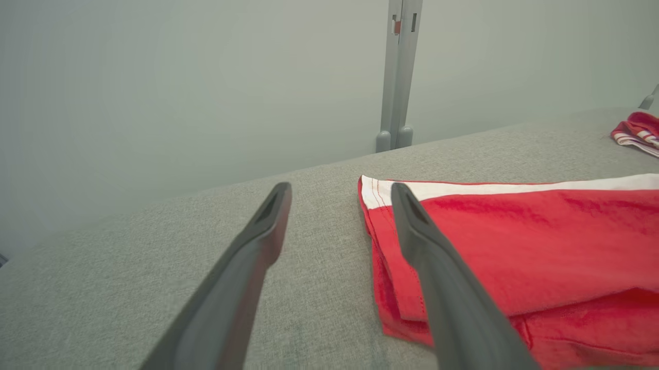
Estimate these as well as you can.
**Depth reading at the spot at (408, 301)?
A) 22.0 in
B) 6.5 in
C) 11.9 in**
B

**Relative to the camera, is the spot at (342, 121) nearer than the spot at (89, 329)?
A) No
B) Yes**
A

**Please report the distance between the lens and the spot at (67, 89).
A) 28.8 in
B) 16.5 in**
B

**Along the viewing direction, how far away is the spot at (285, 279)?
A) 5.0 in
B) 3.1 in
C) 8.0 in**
C

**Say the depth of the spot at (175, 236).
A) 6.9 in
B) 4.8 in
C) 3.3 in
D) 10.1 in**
D

